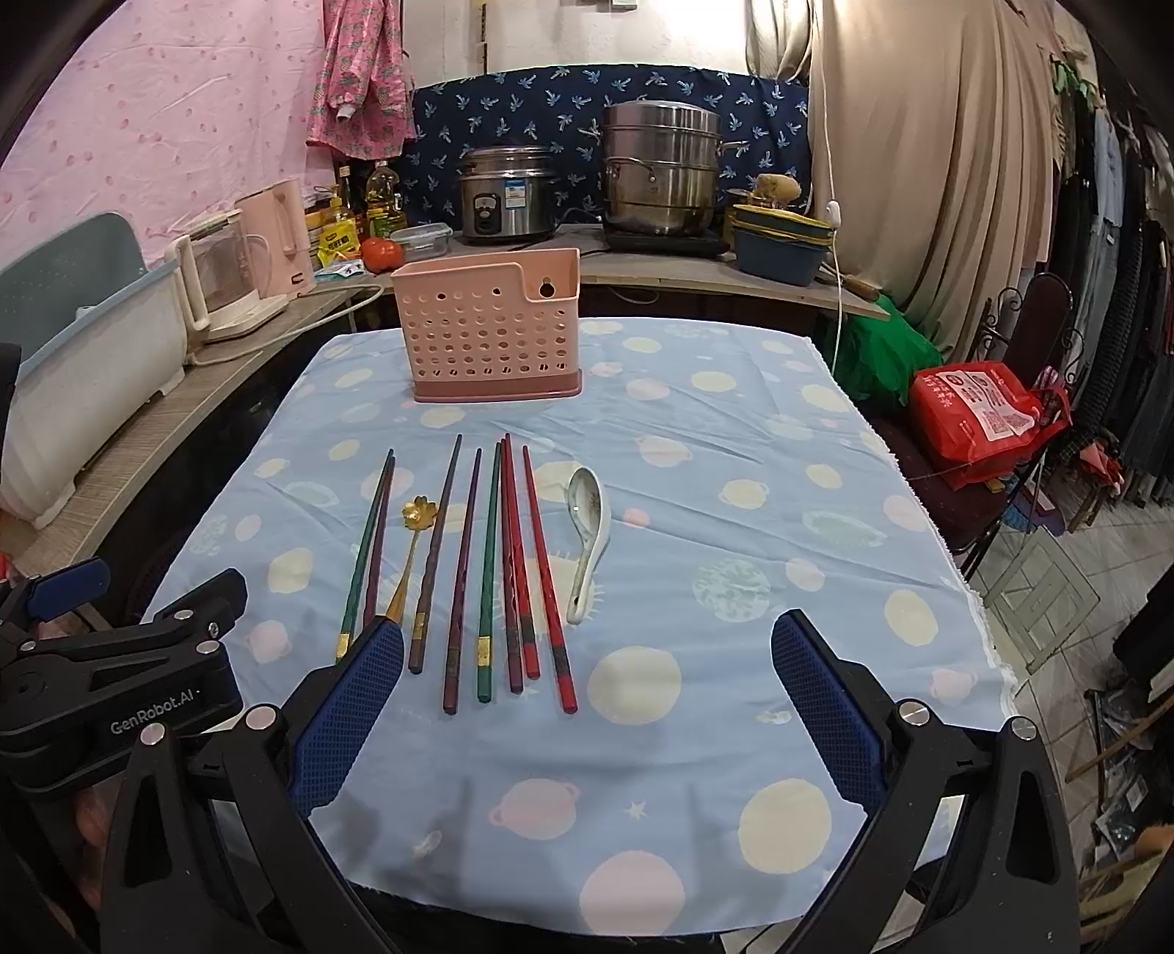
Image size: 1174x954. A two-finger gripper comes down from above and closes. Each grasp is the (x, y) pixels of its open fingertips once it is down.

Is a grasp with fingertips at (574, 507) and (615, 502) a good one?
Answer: Yes

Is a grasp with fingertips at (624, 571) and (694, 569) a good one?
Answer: No

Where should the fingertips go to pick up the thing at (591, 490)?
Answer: [[568, 537], [635, 528]]

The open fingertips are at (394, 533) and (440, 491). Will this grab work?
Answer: Yes

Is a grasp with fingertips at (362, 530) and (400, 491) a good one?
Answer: No

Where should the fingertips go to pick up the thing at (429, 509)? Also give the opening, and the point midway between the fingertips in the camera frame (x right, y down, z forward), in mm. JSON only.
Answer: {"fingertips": [[401, 531], [437, 495]], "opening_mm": 44, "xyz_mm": [-131, 15, 336]}

